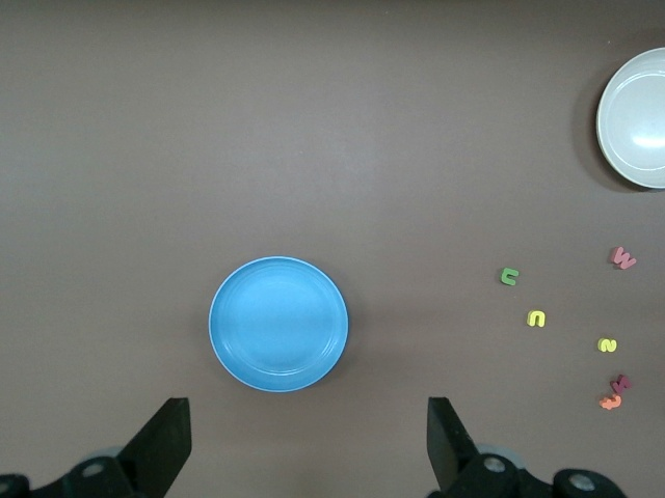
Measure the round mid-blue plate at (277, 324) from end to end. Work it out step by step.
True span ≈ 19.6 cm
Opposite edges: (209, 324), (347, 324)
Apparent span = 347 − 209 = 138 px
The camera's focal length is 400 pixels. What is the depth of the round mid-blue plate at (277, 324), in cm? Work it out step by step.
Depth = focal length × true span ÷ apparent span = 400 × 19.6 ÷ 138 = 56.8 cm
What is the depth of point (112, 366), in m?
0.593
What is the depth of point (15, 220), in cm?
57.2
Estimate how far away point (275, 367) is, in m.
0.593
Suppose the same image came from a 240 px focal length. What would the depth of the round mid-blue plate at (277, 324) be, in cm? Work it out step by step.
Depth = focal length × true span ÷ apparent span = 240 × 19.6 ÷ 138 = 34.1 cm
